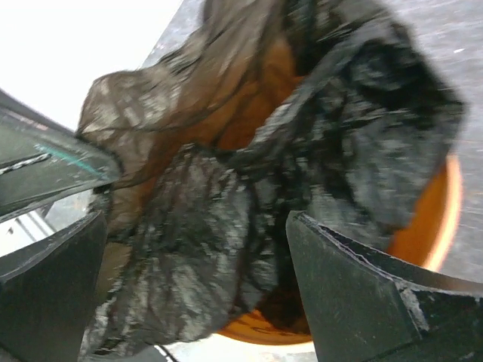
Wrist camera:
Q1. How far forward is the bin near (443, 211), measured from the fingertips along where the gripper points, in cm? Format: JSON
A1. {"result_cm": 2.7}

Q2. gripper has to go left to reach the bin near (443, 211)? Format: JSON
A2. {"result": false}

